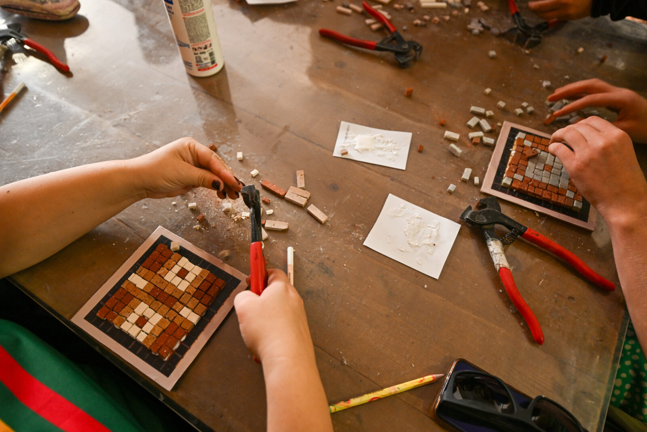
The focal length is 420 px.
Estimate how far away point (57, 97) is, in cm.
67.2
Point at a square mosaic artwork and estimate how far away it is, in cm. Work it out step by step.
Pixel: (161, 305)
Edge pixels: (107, 346), (223, 263)
Apparent size = √((223 − 107)² + (346 − 263)²) = 143 px
Physical size ≈ 16.5 cm
Distance from the camera = focal length × physical size / apparent size = 420 × 16.5 / 143 = 48.5 cm
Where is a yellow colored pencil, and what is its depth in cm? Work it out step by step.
Pixel: (383, 393)
Edge pixels: (328, 409), (443, 375)
Apparent size = √((443 − 328)² + (409 − 375)²) = 120 px
Physical size ≈ 12.9 cm
Distance from the camera = focal length × physical size / apparent size = 420 × 12.9 / 120 = 45.1 cm
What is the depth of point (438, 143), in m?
0.635
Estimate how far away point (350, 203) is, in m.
0.578
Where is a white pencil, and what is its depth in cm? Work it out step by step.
Pixel: (290, 265)
Edge pixels: (290, 246), (292, 286)
Apparent size = √((292 − 290)² + (286 − 246)²) = 40 px
Physical size ≈ 4.9 cm
Distance from the camera = focal length × physical size / apparent size = 420 × 4.9 / 40 = 51.5 cm
